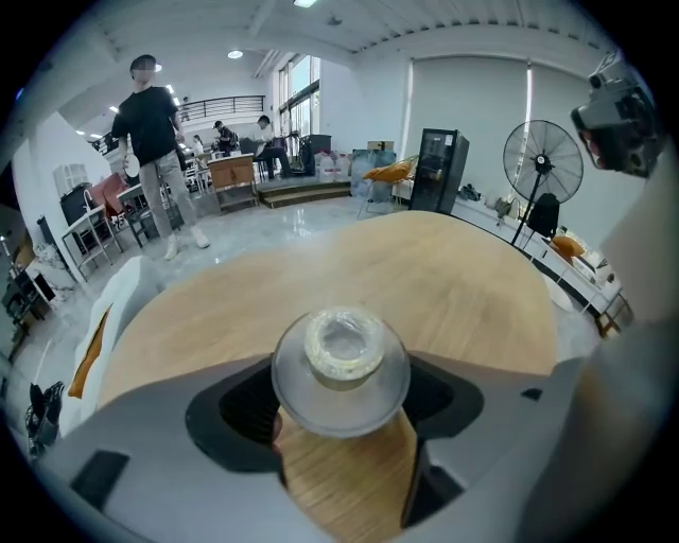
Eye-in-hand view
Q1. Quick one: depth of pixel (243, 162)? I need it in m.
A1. 1.828 m

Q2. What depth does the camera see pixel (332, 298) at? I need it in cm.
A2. 20.4 cm

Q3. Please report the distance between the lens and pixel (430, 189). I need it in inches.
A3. 60.6 in

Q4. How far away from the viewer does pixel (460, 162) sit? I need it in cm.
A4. 131.6 cm

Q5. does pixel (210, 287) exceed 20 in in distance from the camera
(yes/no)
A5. No

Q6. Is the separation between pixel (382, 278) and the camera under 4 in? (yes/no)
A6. No

